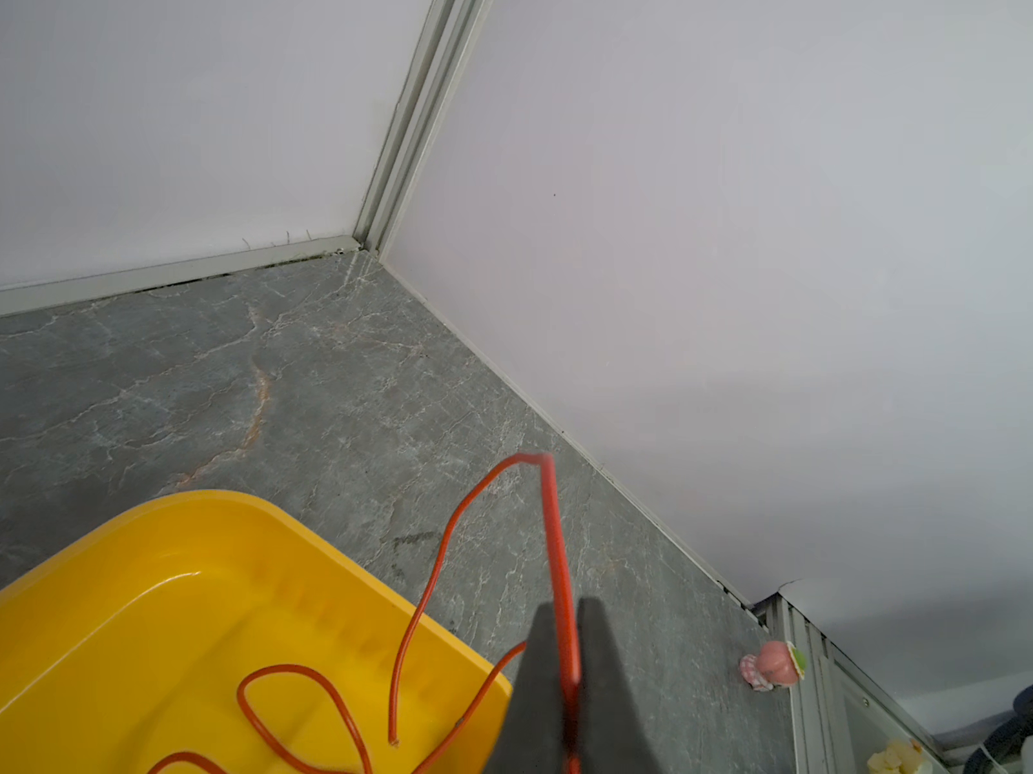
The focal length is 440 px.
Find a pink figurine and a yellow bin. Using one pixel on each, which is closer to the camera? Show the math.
Pink figurine: pixel (778, 667), depth: about 43.2 cm
Yellow bin: pixel (89, 673), depth: about 20.7 cm
Depths: 20.7 < 43.2
Closer to the camera: yellow bin
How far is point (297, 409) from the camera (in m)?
0.36
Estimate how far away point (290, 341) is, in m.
0.40
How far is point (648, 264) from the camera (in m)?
0.49
